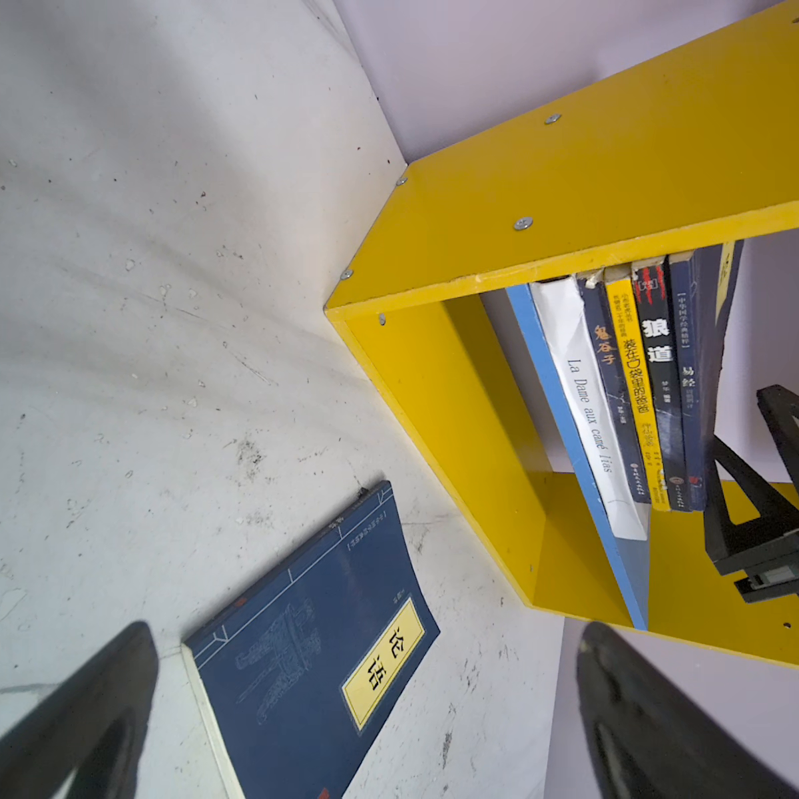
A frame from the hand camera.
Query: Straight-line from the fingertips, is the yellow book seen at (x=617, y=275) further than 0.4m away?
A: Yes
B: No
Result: B
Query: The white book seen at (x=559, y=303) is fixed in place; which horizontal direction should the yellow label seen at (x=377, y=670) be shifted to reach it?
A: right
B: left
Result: A
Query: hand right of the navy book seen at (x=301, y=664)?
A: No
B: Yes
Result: B
